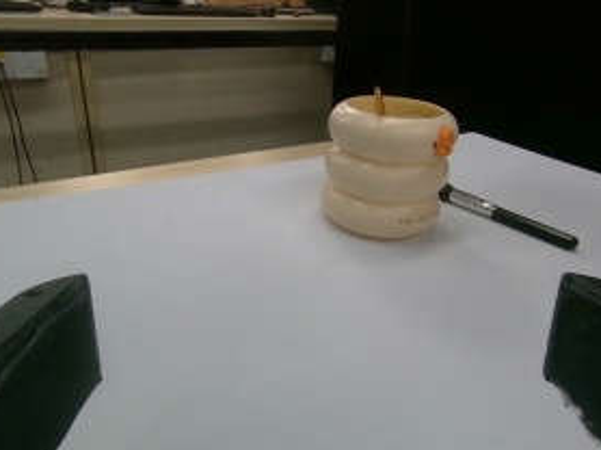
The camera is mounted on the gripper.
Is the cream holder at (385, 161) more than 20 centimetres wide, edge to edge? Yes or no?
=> No
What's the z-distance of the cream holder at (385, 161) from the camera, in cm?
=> 35.2 centimetres or so.
